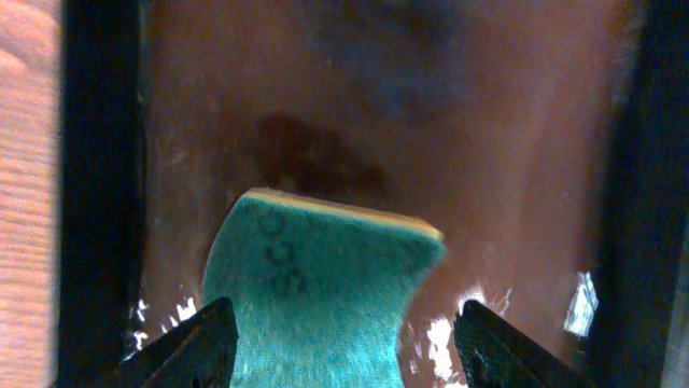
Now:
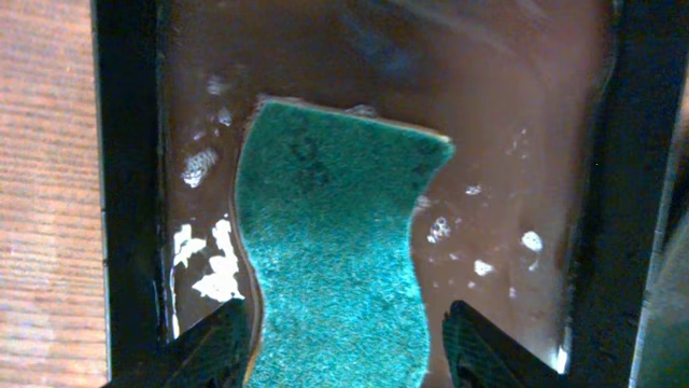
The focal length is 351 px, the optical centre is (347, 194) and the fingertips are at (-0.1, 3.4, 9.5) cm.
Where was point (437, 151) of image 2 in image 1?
[427, 249]
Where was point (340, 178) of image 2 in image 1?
[319, 284]
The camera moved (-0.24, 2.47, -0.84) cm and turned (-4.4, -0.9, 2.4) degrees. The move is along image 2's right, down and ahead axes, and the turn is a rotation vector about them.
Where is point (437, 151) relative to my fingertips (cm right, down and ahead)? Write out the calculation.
Match in image 1: (427, 249)
Lens distortion: small
Without the rotation = (427, 249) rotated by (4.4, 0.9, -2.4) degrees = (434, 218)
Disparity in y = 218 - 151 = 67 px
Pixels from centre = 218 - 194 = 24 px
Depth = (focal length · move down - pixels from centre · move ahead) / disparity = (351 · 2.47 - 24 · (-0.84)) / 67 = (866.97 - (-20.16)) / 67 = 887.13 / 67 = 13.2 cm
Right of the camera = (x - centre x) · depth / focal length = (437 - 347) · 13.2 / 351 = 3.4 cm
Down from the camera = (y - centre y) · depth / focal length = (151 - 194) · 13.2 / 351 = -1.6 cm
From the fingertips = (right, down, depth) - fingertips = (3.4, -1.6, 13.2) - (-0.1, 3.4, 9.5) = (3.5, -5.0, 3.7) cm
Would closing now pinch that exact spot? no
